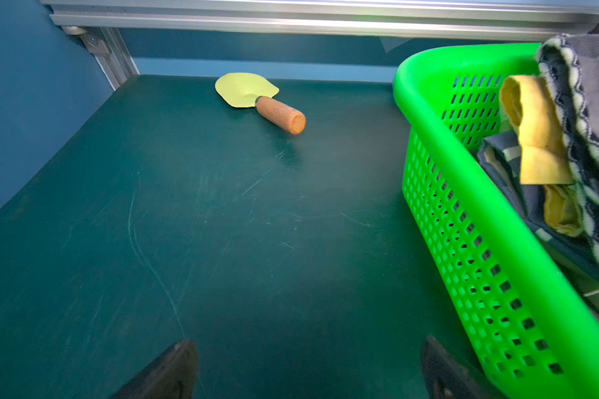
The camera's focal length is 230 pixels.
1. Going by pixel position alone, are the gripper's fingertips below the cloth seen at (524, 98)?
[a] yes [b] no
a
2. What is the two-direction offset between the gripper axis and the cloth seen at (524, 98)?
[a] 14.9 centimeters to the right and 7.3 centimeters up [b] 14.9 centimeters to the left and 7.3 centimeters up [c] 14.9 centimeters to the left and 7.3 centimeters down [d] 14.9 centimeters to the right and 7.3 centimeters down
a
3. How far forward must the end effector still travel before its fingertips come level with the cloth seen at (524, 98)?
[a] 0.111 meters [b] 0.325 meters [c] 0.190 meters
a
